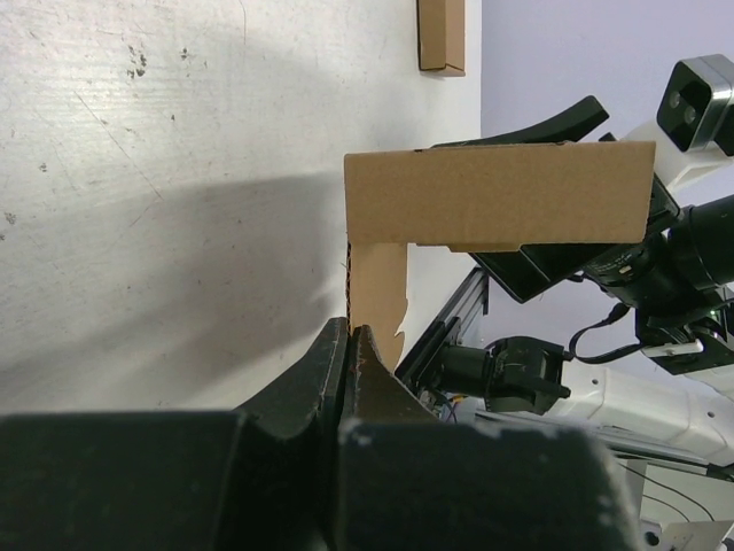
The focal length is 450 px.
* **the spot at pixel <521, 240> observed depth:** 12.7 cm
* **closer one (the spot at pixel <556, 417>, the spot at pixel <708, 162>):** the spot at pixel <708, 162>
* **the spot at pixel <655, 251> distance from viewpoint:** 30.8 cm
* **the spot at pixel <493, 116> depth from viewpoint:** 75.3 cm
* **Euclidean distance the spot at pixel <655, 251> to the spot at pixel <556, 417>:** 27.1 cm
